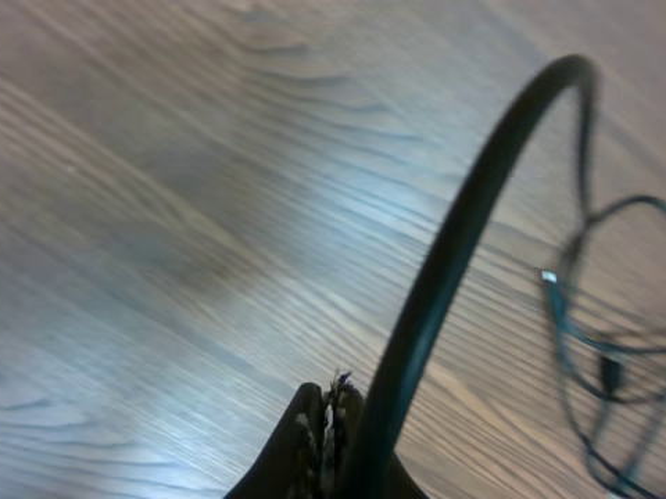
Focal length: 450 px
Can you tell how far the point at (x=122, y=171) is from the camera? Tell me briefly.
In this image, the depth of the point at (x=122, y=171) is roughly 27.5 centimetres.
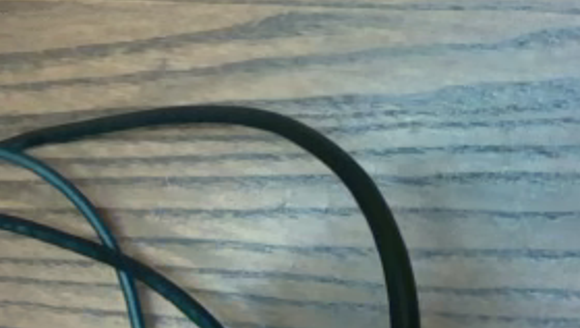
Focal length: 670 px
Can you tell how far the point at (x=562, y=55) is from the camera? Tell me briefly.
In this image, the depth of the point at (x=562, y=55) is roughly 17.9 centimetres.
